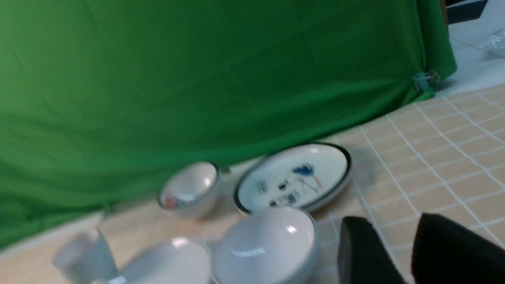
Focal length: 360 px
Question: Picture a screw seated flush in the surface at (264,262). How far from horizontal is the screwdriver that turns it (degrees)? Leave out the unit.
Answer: 73

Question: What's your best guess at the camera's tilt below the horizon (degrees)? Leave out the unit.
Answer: 20

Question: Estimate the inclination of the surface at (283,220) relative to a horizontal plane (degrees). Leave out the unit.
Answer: 55

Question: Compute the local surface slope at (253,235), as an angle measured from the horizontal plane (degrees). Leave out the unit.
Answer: 53

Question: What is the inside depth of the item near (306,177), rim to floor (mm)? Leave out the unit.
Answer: 18

